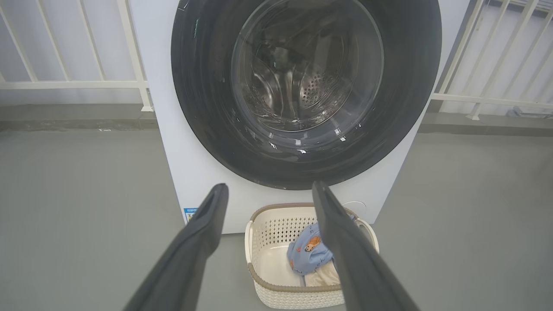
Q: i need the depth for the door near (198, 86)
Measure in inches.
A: Maybe 14.0in.
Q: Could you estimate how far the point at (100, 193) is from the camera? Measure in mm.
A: Approximately 734mm.
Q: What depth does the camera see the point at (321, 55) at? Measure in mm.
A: Roughly 430mm.
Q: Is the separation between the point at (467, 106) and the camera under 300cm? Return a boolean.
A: true
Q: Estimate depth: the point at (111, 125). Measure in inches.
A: The point at (111, 125) sits about 42.9in away.
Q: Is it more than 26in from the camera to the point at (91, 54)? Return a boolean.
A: true
